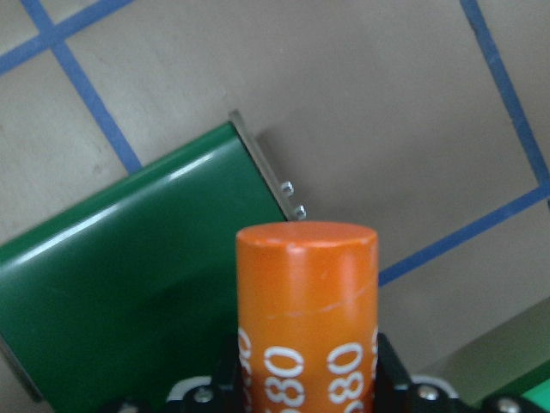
(1) Tell me the distance between the camera and point <68, 320>.
Options: 34.4 centimeters | 19.4 centimeters
Solution: 19.4 centimeters
(2) Of point <156, 21> and point <161, 296>, which has the smaller depth?
Options: point <156, 21> | point <161, 296>
Solution: point <161, 296>
(3) what is distance of point <98, 67> to the camera
Options: 47.4 centimeters | 92.0 centimeters | 24.4 centimeters | 12.6 centimeters
Solution: 24.4 centimeters
(4) Distance of point <2, 236> from the lens?
Options: 15.4 centimeters | 69.5 centimeters | 25.4 centimeters | 42.0 centimeters
Solution: 25.4 centimeters
